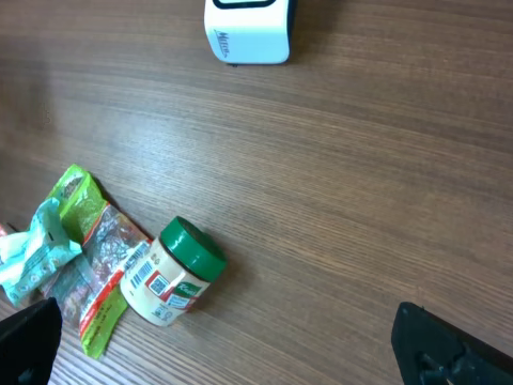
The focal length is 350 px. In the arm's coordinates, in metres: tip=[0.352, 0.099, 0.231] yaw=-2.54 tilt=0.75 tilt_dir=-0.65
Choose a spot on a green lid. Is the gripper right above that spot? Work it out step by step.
Green lid: pixel (190, 245)
Spot straight below the gripper: (301, 299)
Offset right in the image ≈ -0.086 m
Offset up in the image ≈ 0.044 m
Image right, in the arm's axes = (cos(yaw), sin(yaw)) = (cos(-2.54), sin(-2.54)) = (-0.824, -0.566)
Image up, in the arm's axes = (-sin(yaw), cos(yaw)) = (0.566, -0.824)
Move = offset right × image right + offset up × image up = -0.086 × (-0.824, -0.566) + 0.044 × (0.566, -0.824) = (0.096, 0.012) m
Target = tip + move = (0.352, 0.099) + (0.096, 0.012) = (0.448, 0.111) m
Distance to move = √(0.096² + 0.012²) = 0.097 m
Lined up (within 0.02 m)? 0.097 ≥ 0.02, so no
